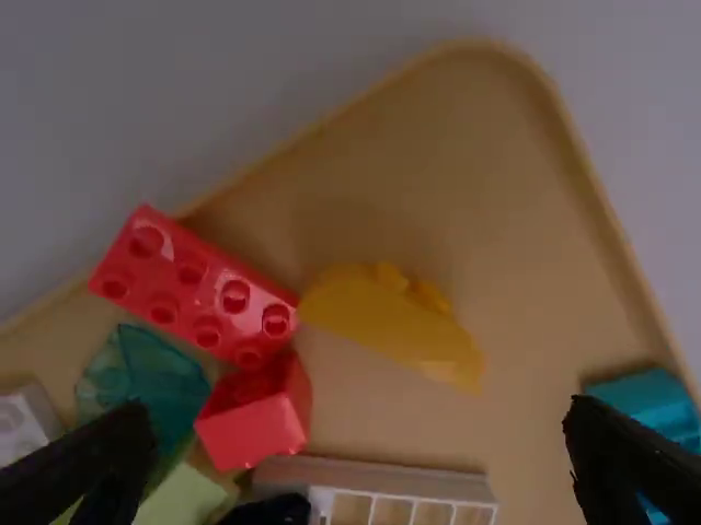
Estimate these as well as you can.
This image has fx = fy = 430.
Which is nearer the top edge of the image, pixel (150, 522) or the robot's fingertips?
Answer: the robot's fingertips
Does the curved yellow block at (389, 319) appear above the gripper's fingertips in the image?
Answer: yes
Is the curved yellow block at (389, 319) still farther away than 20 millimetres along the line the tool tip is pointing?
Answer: yes
